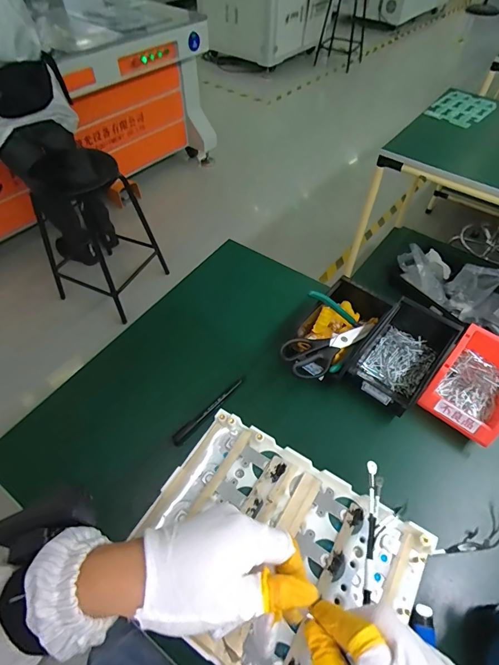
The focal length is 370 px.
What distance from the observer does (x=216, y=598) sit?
0.235 meters

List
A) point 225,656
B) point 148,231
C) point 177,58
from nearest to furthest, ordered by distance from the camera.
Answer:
point 225,656 < point 148,231 < point 177,58

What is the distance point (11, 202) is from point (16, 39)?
101.8 cm

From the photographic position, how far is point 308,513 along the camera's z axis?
345mm

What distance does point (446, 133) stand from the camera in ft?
4.092

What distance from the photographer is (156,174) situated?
2.344m

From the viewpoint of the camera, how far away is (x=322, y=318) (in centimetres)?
62.8

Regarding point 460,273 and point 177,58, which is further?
point 177,58

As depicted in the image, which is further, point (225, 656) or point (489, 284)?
point (489, 284)

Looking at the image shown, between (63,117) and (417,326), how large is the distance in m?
1.371

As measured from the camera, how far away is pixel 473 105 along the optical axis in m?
1.328

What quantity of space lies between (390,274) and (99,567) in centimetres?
166.2

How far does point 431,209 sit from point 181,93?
1650 millimetres

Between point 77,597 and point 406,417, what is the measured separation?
0.484m

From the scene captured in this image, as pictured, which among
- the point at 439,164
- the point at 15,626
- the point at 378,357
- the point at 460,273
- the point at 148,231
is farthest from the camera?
the point at 148,231

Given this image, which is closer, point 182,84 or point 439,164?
point 439,164

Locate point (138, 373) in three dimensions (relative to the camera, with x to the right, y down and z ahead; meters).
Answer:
(-0.198, 0.074, 0.652)

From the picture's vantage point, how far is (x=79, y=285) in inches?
68.55

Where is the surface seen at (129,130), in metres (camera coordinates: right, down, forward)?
(-0.626, -1.056, 1.907)

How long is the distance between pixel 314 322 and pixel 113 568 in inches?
18.50

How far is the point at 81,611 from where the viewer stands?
0.234 meters

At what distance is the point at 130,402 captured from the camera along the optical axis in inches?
26.00

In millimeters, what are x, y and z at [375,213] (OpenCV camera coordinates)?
(753, -716, 2191)
